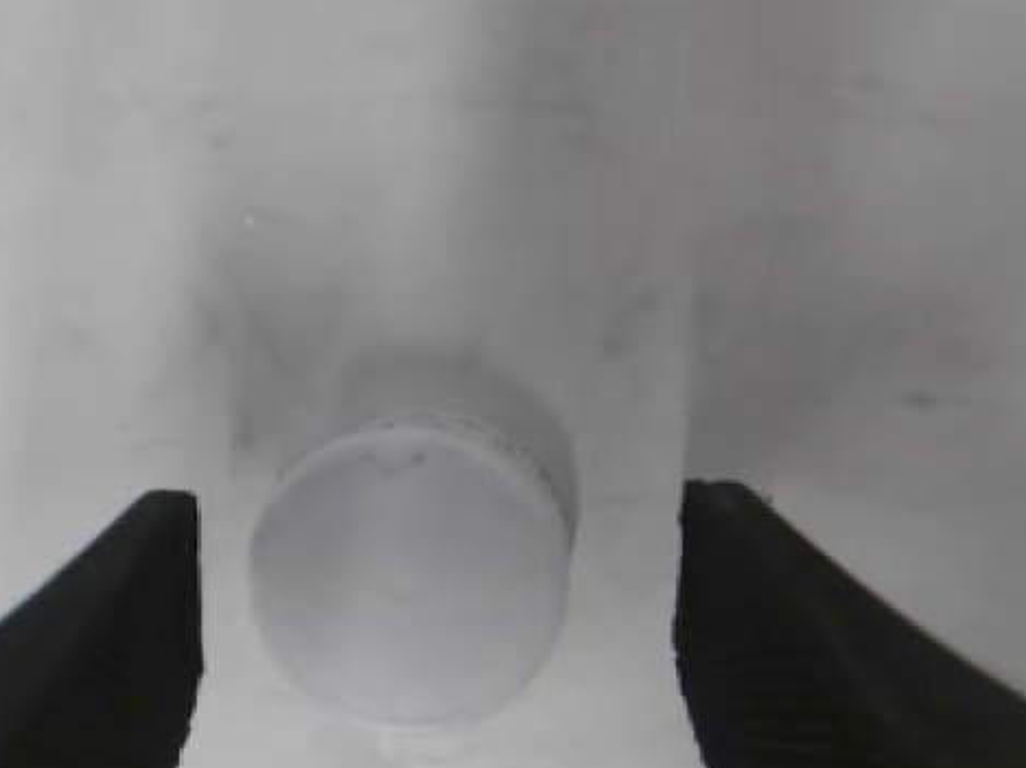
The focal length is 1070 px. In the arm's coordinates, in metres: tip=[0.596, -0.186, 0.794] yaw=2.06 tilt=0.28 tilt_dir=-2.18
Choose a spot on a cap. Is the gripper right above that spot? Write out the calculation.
Cap: pixel (412, 565)
Spot straight below the gripper: (454, 522)
Gap right in the picture ≈ -0.006 m
Gap up in the picture ≈ -0.006 m
Picture right, in the arm's axes = (cos(yaw), sin(yaw)) = (cos(2.06), sin(2.06)) = (-0.470, 0.883)
Picture up, in the arm's axes = (-sin(yaw), cos(yaw)) = (-0.883, -0.470)
Move = gap right · picture right + gap up · picture up = -0.006 · (-0.470, 0.883) + (-0.006) · (-0.883, -0.470) = (0.008, -0.002) m
New position = tip + move = (0.596, -0.186) + (0.008, -0.002) = (0.604, -0.188) m
Distance to move = √(0.008² + (-0.002)²) = 0.008 m
Lined up (within 0.02 m)? 0.008 < 0.02, so yes
